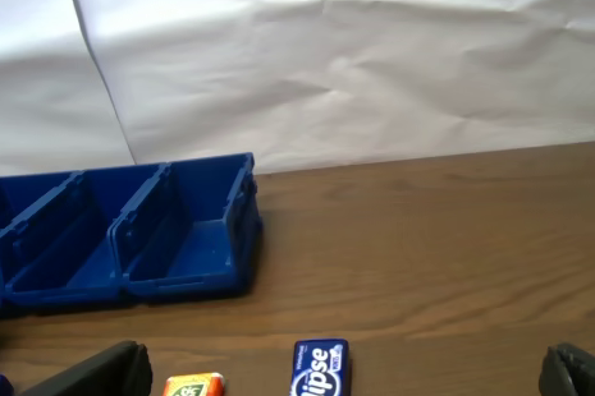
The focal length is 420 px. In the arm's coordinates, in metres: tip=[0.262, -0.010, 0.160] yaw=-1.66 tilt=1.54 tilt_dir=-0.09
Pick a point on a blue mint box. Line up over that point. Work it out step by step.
Blue mint box: at (320, 381)
Going straight down, the gripper lands: below the image
Offset right in the image ≈ -0.036 m
Offset up in the image ≈ 0.105 m
Image right, in the arm's axes = (cos(yaw), sin(yaw)) = (cos(-1.66), sin(-1.66)) = (-0.089, -0.996)
Image up, in the arm's axes = (-sin(yaw), cos(yaw)) = (0.996, -0.089)
Move = offset right · image right + offset up · image up = -0.036 · (-0.089, -0.996) + 0.105 · (0.996, -0.089) = (0.108, 0.027) m
New position = tip + move = (0.262, -0.010) + (0.108, 0.027) = (0.370, 0.017) m
Length of the move = √(0.108² + 0.027²) = 0.111 m
Lined up already (within 0.02 m)? 0.111 ≥ 0.02, so no
